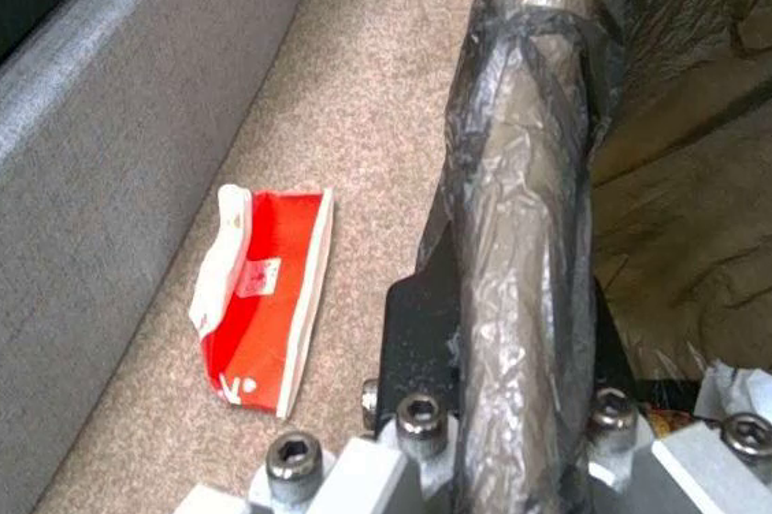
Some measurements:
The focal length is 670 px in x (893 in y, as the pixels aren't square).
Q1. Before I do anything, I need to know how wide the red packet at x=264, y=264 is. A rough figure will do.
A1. About 10 centimeters.

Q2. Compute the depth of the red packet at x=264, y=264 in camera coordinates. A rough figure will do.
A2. About 56 centimeters.

